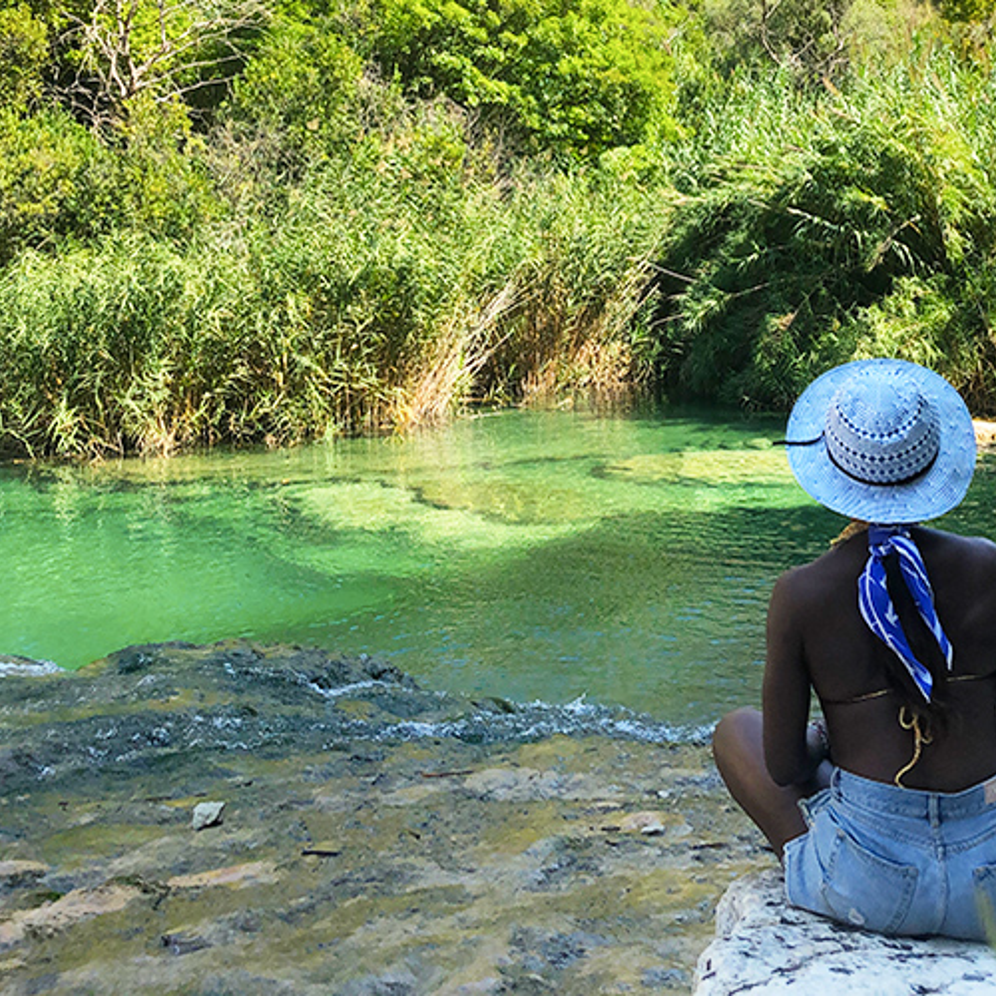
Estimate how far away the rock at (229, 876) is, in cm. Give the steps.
Endpoints: (168, 887), (276, 870)
Actual size ~ 23.3 cm
Apparent size = sqrt((276 - 168)**2 + (887 - 870)**2) = 109 px
Focal length ~ 1340 px
Depth = focal length * actual size / apparent size = 1340 * 23.3 / 109 = 286.4 cm
